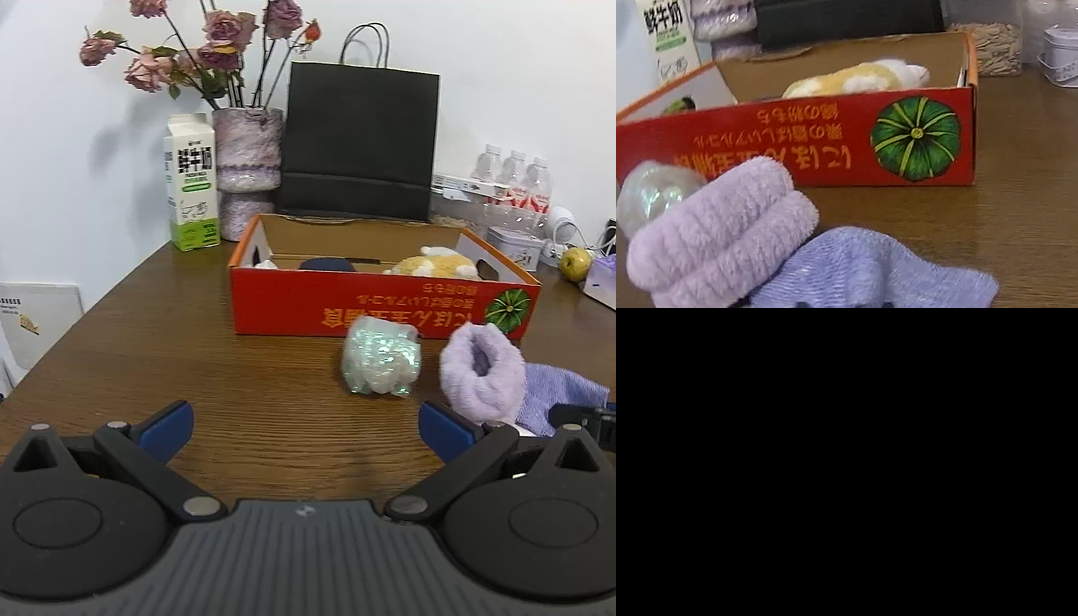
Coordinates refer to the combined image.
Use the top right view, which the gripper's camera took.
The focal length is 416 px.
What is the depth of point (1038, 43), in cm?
48.3
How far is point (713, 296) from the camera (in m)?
0.18
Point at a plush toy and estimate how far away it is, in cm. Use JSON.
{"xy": [855, 77], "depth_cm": 29.1}
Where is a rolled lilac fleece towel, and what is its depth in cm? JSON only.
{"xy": [721, 243], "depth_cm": 19.0}
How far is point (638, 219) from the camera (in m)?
0.23
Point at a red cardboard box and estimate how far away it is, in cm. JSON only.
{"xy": [844, 141], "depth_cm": 27.6}
